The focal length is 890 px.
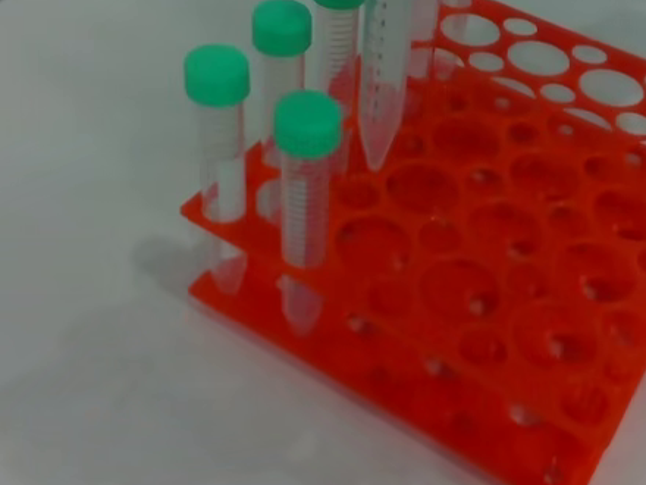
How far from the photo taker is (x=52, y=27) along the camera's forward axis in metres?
0.488

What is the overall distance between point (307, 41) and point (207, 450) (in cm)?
14.5

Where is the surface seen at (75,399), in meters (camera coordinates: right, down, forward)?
(-0.088, 0.056, 0.331)

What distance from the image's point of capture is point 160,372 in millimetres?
340

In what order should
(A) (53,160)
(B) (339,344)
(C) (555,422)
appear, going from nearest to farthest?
(C) (555,422)
(B) (339,344)
(A) (53,160)

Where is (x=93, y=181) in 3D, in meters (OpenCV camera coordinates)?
(-0.103, -0.028, 0.409)

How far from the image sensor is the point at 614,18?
52.7 cm

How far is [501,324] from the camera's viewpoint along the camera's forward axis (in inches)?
11.84

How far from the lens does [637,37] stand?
1.690ft

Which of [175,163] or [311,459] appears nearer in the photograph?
[311,459]

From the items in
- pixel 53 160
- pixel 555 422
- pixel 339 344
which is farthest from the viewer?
pixel 53 160

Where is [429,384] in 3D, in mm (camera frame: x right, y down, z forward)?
(39, 51, 325)

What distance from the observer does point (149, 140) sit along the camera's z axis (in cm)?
43.1

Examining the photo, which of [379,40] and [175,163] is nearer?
[379,40]

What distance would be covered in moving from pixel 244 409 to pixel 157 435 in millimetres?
31

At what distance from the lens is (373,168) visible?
0.355 metres

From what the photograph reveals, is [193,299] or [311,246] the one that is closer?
[311,246]

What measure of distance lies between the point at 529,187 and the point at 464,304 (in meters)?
0.074

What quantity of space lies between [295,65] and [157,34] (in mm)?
210

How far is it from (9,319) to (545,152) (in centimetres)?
22.4

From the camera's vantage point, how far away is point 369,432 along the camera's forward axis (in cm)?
32.4

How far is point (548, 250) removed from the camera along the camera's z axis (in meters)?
0.329

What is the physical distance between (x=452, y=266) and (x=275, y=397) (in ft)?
0.266
